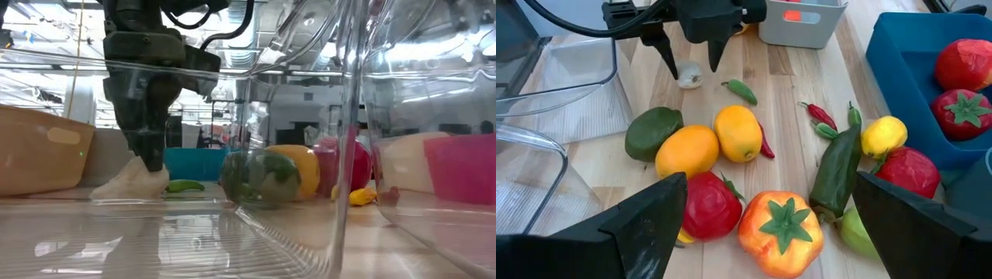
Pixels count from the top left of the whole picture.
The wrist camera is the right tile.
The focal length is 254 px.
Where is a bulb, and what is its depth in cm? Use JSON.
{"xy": [690, 75], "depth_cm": 35.1}
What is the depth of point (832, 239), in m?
0.277
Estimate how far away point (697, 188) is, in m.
0.238
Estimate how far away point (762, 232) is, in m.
0.220
